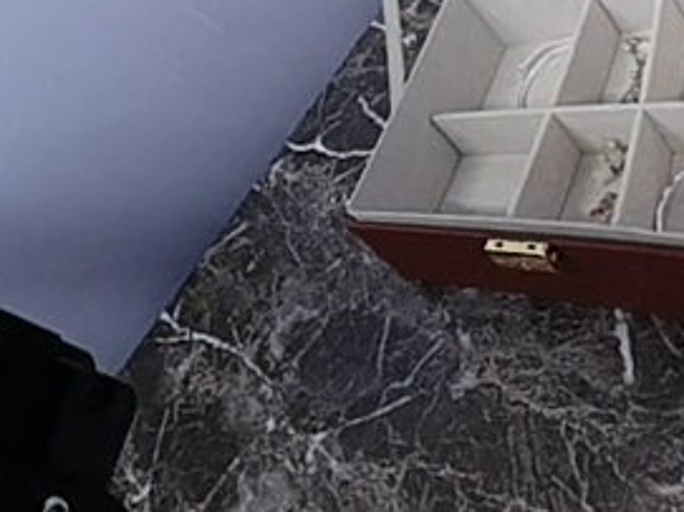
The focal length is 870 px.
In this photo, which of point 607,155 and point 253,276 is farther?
point 253,276

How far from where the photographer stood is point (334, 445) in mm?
458

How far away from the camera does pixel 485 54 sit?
0.52m

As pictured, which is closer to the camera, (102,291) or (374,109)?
(374,109)

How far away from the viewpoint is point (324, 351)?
504 millimetres

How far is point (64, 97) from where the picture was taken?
61.1 cm

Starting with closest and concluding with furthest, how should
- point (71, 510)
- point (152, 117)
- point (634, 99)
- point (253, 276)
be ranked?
1. point (71, 510)
2. point (634, 99)
3. point (253, 276)
4. point (152, 117)

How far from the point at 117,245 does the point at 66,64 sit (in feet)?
0.49

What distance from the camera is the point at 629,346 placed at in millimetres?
372

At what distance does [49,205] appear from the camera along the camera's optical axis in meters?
0.63

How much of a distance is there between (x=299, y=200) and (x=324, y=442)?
0.20 meters

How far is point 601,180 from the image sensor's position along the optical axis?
0.42 meters

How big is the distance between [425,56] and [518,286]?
0.14m

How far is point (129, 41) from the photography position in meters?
0.63

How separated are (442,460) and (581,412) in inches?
2.89

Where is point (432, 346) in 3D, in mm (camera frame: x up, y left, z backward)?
(-46, -48, -450)

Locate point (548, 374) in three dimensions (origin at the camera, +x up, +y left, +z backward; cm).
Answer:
(-5.3, -9.7, -39.3)

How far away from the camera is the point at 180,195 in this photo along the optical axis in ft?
2.23

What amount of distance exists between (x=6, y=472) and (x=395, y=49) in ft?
1.22

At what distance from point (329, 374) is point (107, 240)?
257 millimetres

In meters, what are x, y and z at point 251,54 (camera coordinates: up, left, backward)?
(0.162, 0.069, -0.682)

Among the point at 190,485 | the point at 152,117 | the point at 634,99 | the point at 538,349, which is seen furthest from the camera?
the point at 152,117

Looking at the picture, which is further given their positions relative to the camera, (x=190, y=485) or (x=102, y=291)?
(x=102, y=291)
